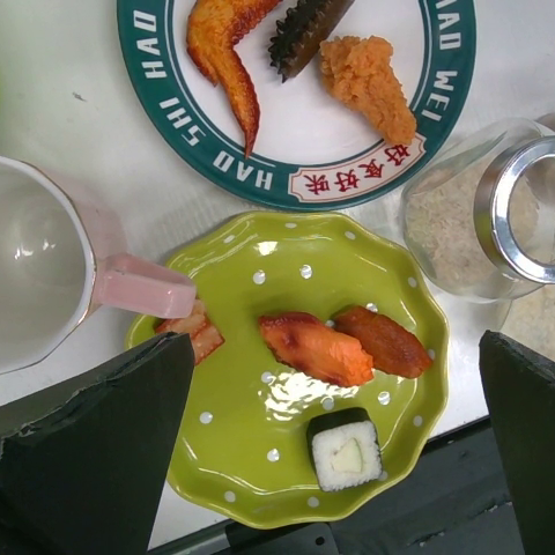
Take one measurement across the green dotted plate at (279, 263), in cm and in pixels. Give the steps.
Actual span: about 18.9 cm
Opposite edges: (308, 215), (308, 520)
Span in pixels = 520 - 215 = 305 px
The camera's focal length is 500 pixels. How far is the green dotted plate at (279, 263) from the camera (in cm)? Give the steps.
Distance = focal length * actual span / span in pixels = 500 * 18.9 / 305 = 31.0 cm
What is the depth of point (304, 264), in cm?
30.7
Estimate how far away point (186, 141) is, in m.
0.274
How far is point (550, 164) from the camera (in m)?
0.230
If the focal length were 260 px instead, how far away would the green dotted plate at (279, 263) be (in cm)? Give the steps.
Distance = focal length * actual span / span in pixels = 260 * 18.9 / 305 = 16.1 cm
